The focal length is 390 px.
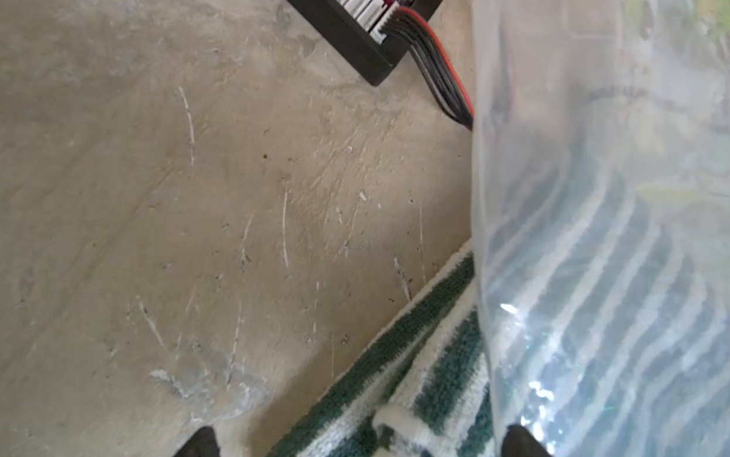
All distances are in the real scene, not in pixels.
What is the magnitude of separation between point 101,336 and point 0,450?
3.4 cm

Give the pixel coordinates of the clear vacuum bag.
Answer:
(662, 257)

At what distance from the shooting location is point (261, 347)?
14.0 cm

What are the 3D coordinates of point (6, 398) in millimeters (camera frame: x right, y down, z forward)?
(-99, 44, 109)

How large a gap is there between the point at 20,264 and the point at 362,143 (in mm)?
122

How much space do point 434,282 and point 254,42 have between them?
0.387 ft

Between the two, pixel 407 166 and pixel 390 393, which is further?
pixel 407 166

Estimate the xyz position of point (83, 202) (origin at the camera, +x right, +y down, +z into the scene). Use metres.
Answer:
(-0.088, -0.008, 0.124)

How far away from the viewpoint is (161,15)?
143mm

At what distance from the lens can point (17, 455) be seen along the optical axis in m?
0.108

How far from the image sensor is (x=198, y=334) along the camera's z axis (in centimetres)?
13.2

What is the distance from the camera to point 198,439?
8.8cm

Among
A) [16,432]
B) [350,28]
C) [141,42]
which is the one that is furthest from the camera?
[350,28]

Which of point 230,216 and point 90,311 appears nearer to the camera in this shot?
point 90,311

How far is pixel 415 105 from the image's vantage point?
0.187m

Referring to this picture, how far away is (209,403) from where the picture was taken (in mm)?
131

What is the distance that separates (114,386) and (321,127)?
11.1cm

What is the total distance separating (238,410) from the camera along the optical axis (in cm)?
13.4
